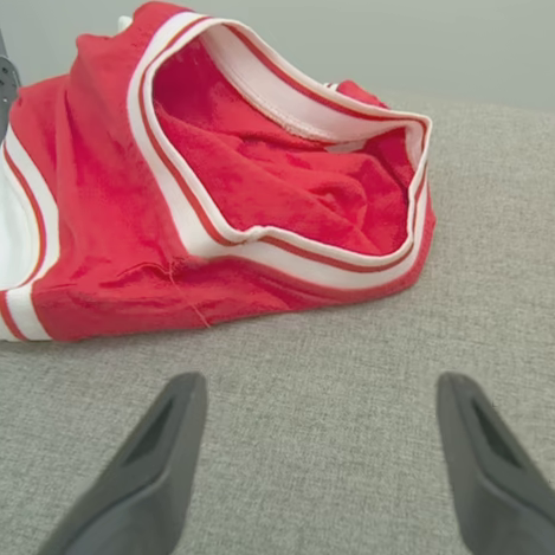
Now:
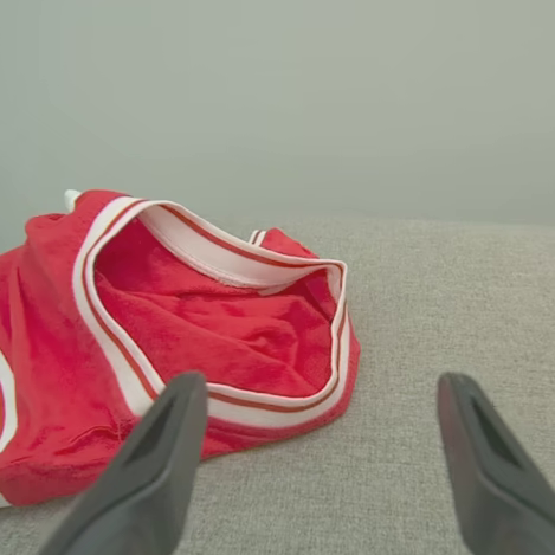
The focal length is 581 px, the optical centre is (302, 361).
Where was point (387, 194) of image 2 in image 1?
[458, 88]
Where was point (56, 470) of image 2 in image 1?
[100, 303]
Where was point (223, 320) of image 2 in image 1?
[287, 170]
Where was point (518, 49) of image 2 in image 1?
out of view
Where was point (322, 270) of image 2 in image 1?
[401, 128]
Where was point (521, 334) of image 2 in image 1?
out of view
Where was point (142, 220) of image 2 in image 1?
[206, 45]
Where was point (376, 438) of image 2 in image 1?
[448, 314]
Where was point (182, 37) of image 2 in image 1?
out of view
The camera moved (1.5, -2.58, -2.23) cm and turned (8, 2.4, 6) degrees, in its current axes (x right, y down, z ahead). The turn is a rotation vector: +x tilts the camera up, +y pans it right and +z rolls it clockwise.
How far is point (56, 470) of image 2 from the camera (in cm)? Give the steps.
Match in image 1: (100, 303)
Lens distortion: small
With the camera's turn undone = (100, 303) rotated by (-8, -2.4, -6) degrees = (72, 407)
Parallax in y = 407 - 470 = -63 px
Pixels from centre = 407 - 361 = 46 px
Depth = (focal length * move down - pixels from centre * move ahead) / parallax = (581 * (-2.58) - 46 * (-2.23)) / (-63) = (-1498.98 - (-102.58)) / (-63) = -1396.4 / (-63) = 22.2 cm
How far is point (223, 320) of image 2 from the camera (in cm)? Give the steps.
Match in image 1: (287, 170)
Lens distortion: small
With the camera's turn undone = (287, 170) rotated by (-8, -2.4, -6) degrees = (248, 260)
Parallax in y = 260 - 320 = -60 px
Pixels from centre = 260 - 361 = -101 px
Depth = (focal length * move down - pixels from centre * move ahead) / parallax = (581 * (-2.58) - (-101) * (-2.23)) / (-60) = (-1498.98 - 225.23) / (-60) = -1724.21 / (-60) = 28.7 cm
